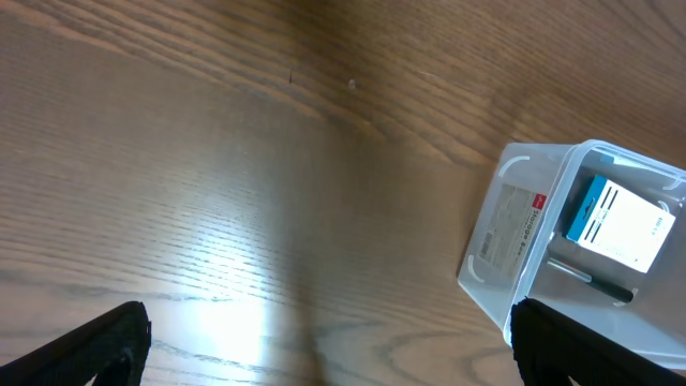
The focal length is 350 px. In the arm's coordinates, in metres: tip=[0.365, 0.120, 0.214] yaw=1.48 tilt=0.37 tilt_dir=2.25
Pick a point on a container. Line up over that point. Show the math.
Container: at (504, 241)
Where the gripper would land: (275, 181)
Error right in the picture ≈ 0.205 m
Error up in the picture ≈ -0.056 m
Picture right, in the arm's axes = (cos(yaw), sin(yaw)) = (cos(1.48), sin(1.48)) = (0.091, 0.996)
Picture up, in the arm's axes = (-sin(yaw), cos(yaw)) = (-0.996, 0.091)
Move = error right × picture right + error up × picture up = 0.205 × (0.091, 0.996) + (-0.056) × (-0.996, 0.091) = (0.074, 0.199) m
New position = tip + move = (0.365, 0.120) + (0.074, 0.199) = (0.439, 0.319) m
Distance to move = √(0.074² + 0.199²) = 0.212 m
Lined up before moving (within 0.02 m)? 0.212 ≥ 0.02, so no
